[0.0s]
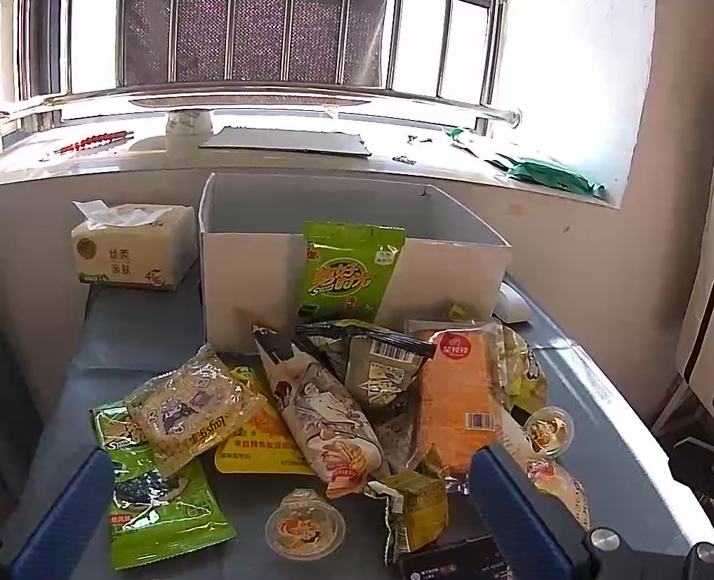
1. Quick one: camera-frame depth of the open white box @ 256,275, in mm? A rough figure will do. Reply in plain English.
360 mm or so.
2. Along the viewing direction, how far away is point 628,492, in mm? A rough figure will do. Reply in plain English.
It's 302 mm away.
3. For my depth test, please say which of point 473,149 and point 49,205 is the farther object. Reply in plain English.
Point 473,149.
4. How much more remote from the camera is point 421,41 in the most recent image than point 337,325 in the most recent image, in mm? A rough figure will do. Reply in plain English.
611 mm, approximately.
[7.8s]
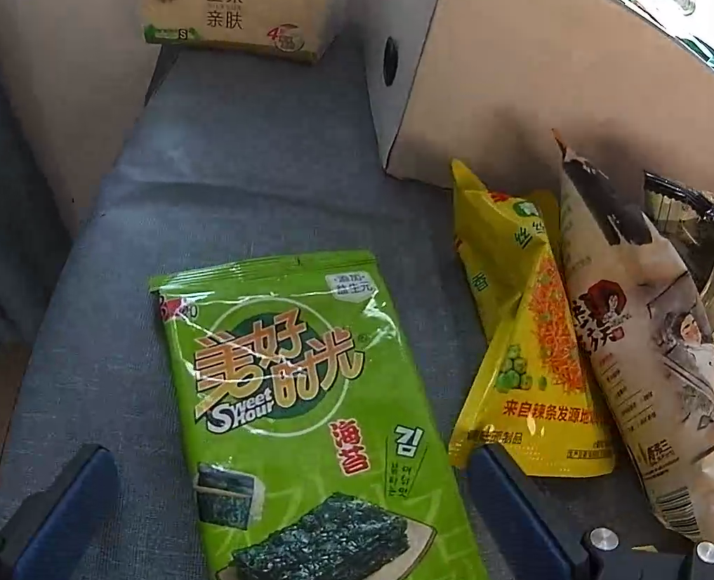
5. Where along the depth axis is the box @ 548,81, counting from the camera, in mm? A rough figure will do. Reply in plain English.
It's roughly 158 mm from the lens.
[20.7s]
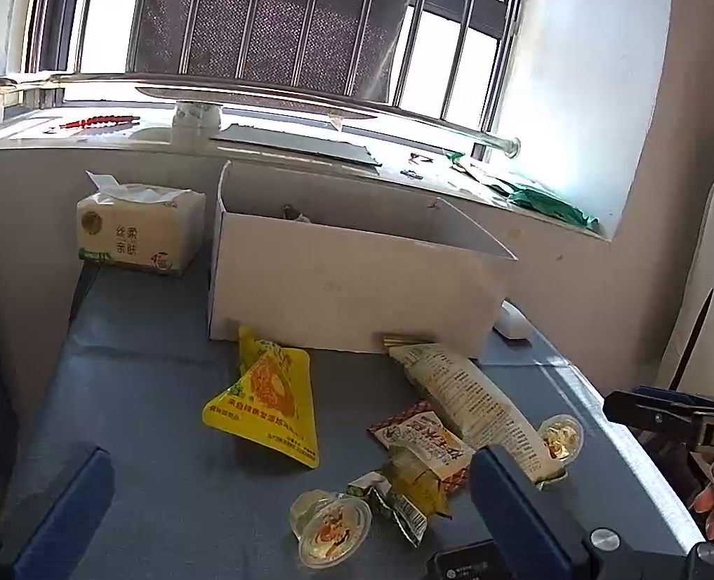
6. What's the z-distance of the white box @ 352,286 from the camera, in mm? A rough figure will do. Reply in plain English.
The depth is 379 mm.
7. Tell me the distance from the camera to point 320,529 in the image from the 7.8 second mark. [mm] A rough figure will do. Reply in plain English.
93 mm.
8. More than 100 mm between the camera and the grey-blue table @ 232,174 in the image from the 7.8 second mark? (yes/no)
yes
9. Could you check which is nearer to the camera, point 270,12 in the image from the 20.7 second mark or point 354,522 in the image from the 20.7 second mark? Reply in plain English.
Point 354,522 in the image from the 20.7 second mark, by the look of it.
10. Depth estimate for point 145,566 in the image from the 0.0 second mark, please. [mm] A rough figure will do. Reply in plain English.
Its depth is about 199 mm.
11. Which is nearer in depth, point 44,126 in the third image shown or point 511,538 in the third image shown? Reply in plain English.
That's point 511,538 in the third image shown.
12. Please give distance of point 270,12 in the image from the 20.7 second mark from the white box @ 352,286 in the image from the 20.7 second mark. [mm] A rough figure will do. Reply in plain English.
Somewhere around 785 mm.
